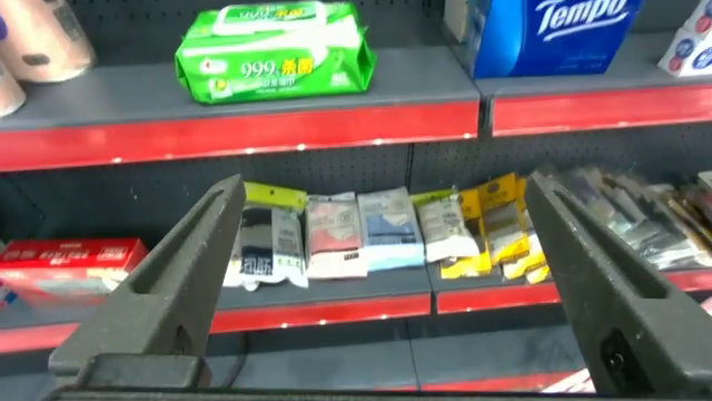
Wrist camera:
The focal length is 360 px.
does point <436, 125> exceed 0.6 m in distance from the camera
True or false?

False

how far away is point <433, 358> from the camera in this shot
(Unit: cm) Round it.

Around 103 cm.

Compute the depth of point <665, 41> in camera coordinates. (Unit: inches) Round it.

Depth: 19 in.

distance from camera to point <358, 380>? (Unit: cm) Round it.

It's 98 cm away.

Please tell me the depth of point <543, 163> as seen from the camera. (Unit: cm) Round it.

85 cm or so.

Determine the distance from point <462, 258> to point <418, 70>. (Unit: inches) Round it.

Estimated: 17 in.

